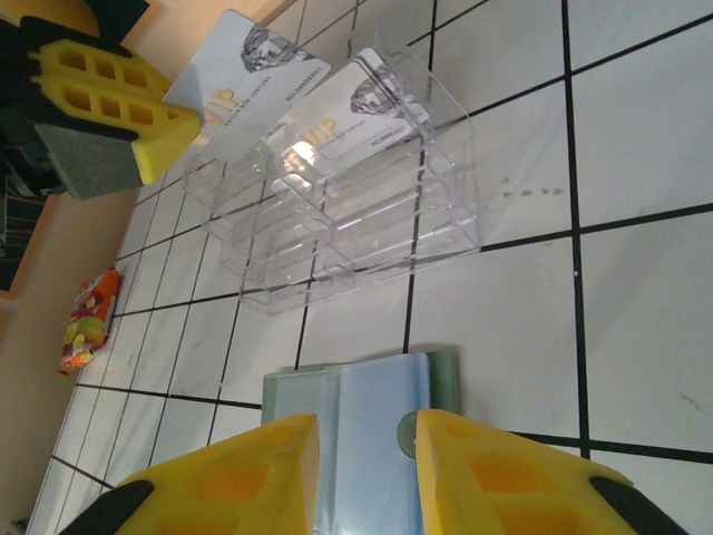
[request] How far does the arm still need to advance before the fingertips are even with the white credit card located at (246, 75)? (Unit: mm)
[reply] 142 mm.
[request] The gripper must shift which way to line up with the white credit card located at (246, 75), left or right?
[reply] Left.
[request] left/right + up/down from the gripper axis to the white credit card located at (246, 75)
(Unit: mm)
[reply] Left: 51 mm; up: 64 mm.
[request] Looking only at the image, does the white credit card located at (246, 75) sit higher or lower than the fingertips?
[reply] Higher.
